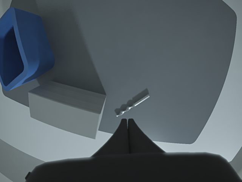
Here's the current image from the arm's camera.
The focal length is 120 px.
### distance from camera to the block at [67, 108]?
125 mm

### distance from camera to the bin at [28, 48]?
106 mm

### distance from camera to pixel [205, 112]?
194 mm

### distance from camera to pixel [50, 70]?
169 mm

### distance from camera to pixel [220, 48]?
153 mm

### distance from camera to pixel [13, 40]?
137 mm

